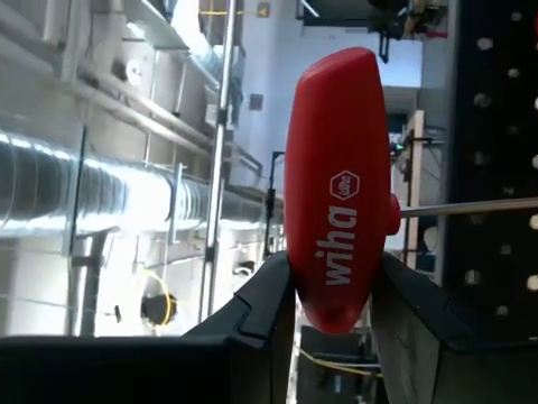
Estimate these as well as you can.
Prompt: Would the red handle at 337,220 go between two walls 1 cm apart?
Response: no

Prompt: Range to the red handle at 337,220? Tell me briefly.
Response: 8.7 cm, roughly.

